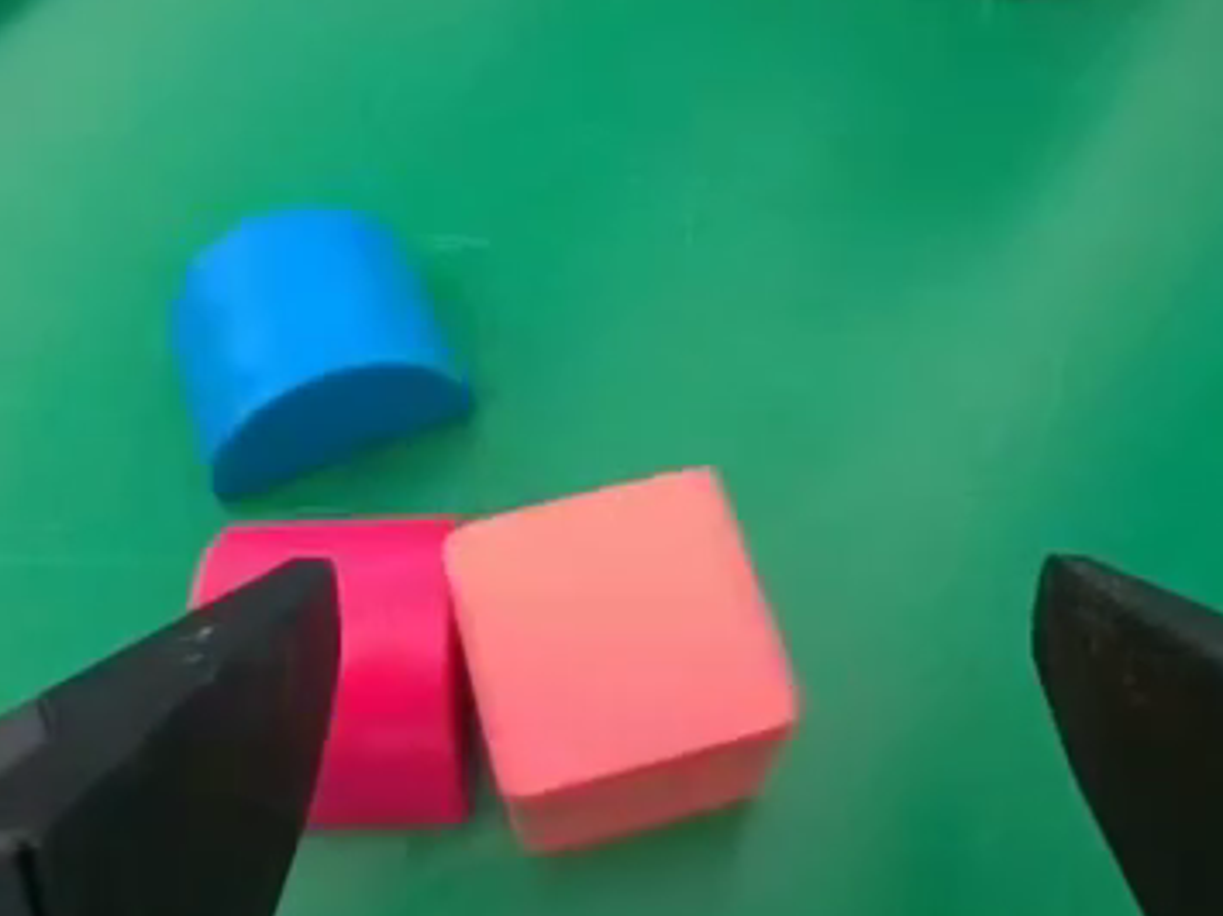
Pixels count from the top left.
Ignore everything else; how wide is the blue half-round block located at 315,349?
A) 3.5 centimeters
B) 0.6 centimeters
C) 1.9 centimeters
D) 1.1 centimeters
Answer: A
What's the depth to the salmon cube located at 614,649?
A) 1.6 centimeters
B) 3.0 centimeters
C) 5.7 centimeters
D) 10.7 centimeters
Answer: D
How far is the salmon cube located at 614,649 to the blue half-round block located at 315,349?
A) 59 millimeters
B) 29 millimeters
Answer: A
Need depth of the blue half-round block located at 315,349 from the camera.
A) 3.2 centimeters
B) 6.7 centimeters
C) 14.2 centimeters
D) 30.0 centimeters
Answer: C
